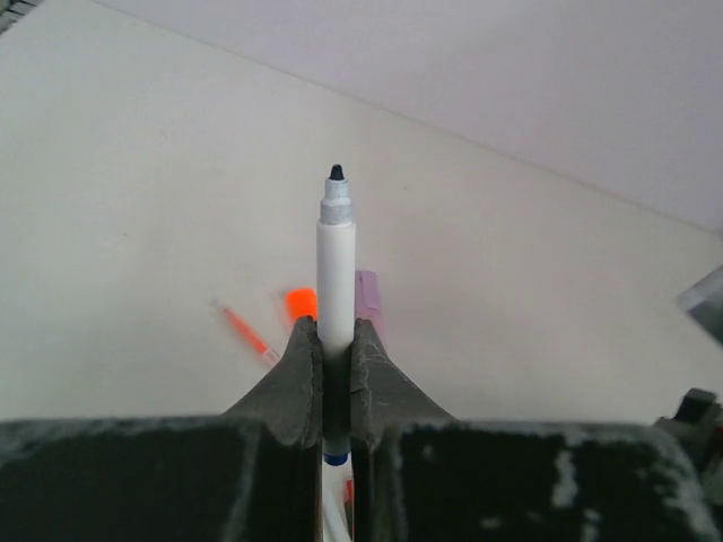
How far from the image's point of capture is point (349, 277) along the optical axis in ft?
0.359

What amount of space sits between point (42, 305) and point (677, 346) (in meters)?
0.665

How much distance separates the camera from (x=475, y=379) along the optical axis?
426 mm

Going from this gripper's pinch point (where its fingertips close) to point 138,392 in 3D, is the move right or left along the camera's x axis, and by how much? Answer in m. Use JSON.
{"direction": "left", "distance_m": 0.135}

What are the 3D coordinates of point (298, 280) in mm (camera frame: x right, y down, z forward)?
(-55, 8, 418)

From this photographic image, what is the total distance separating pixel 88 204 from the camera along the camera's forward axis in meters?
0.380

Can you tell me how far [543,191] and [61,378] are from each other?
66.4cm

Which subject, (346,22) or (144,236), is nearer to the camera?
(144,236)

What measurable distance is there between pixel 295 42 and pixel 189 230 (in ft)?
1.111

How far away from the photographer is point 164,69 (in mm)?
546

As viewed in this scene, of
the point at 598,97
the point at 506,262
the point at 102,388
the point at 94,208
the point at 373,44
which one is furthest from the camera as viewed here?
the point at 598,97

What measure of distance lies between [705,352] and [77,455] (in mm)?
741

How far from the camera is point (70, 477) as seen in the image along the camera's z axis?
0.103ft

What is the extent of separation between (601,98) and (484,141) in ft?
0.549

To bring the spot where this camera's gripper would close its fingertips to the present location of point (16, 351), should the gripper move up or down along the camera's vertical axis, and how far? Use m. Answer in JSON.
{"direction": "down", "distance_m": 0.031}

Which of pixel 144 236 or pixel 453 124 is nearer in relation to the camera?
pixel 144 236

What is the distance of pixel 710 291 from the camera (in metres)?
0.182

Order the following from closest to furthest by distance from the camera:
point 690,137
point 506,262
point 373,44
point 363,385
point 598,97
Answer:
point 363,385, point 506,262, point 373,44, point 598,97, point 690,137

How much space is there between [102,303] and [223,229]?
0.406ft

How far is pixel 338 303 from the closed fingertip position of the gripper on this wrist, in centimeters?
3.9

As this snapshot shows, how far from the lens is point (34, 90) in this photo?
43.9cm

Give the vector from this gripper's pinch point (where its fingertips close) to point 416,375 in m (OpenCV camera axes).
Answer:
(0.051, 0.068, 0.252)

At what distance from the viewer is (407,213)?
1.810ft

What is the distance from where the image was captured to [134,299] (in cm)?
34.2

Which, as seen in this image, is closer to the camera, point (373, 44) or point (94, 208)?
point (94, 208)

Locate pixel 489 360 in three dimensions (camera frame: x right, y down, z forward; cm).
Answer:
(11.7, 8.3, 44.9)

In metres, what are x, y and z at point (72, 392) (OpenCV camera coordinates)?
(-0.174, 0.073, 0.284)
